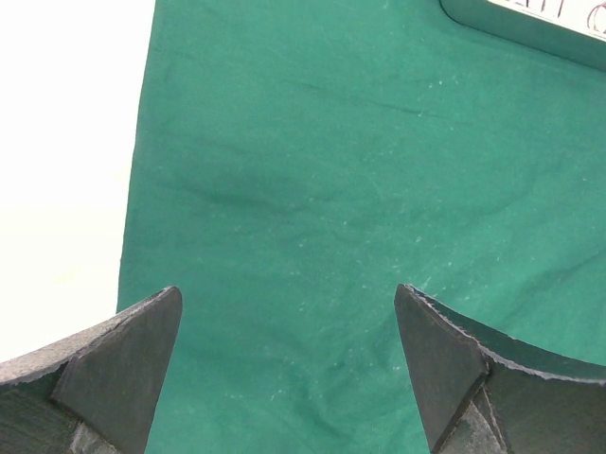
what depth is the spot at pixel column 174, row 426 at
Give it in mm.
256 mm
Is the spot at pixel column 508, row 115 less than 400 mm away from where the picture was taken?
yes
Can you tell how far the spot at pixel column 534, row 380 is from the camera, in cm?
6.1 cm
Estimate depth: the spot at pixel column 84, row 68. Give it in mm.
235 mm
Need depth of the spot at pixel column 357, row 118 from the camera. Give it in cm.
27.6 cm
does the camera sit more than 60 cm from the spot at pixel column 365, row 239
no
